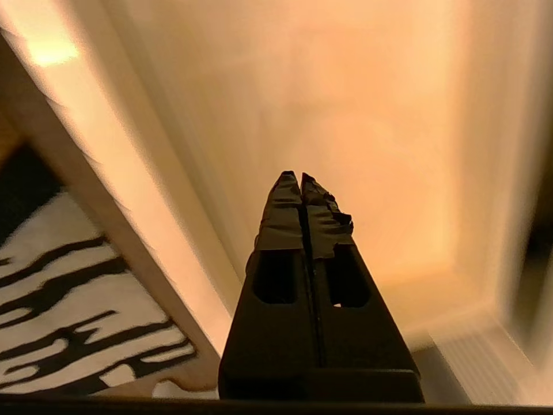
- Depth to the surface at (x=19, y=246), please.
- About 55.2 centimetres.
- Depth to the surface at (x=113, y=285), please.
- About 65.7 centimetres.
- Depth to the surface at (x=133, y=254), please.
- About 63.8 centimetres.
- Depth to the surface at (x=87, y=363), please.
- About 73.3 centimetres.
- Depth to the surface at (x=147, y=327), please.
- About 74.2 centimetres.
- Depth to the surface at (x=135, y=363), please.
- About 78.3 centimetres.
